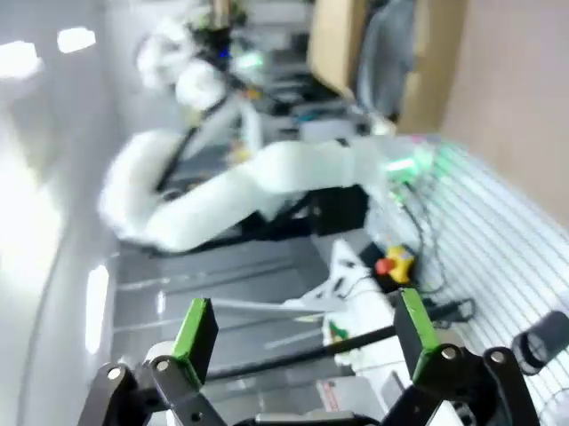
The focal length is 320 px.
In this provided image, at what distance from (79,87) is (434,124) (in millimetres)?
3799

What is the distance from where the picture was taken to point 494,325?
0.561 meters

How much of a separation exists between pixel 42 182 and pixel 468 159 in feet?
9.406

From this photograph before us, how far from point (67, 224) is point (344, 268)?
8.800 ft

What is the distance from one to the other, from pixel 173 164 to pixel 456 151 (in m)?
0.660

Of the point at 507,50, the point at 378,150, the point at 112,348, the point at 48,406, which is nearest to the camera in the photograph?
the point at 507,50

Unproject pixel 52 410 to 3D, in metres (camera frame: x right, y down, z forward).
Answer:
(-1.696, 1.394, 1.608)

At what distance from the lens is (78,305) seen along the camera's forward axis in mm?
2490

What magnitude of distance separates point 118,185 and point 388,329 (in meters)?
0.640

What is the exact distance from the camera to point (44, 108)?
217.9 centimetres

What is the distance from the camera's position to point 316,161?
68.9cm

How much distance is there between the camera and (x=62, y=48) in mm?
2422

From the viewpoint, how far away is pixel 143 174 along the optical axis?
693 mm

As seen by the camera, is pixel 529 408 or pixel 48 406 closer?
pixel 529 408

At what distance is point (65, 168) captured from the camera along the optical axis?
259.4 centimetres

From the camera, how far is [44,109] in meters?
2.164

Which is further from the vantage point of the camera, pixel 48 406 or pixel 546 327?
pixel 48 406

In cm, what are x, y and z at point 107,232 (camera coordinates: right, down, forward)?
(-212.8, 15.8, 348.4)

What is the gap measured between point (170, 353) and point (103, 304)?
11.281 feet

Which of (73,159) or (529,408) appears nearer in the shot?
(529,408)

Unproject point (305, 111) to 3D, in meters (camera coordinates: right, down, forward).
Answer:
(0.171, -0.889, 2.546)

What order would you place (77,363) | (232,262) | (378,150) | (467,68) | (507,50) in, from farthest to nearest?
1. (232,262)
2. (77,363)
3. (378,150)
4. (467,68)
5. (507,50)

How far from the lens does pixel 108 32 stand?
3.877 metres
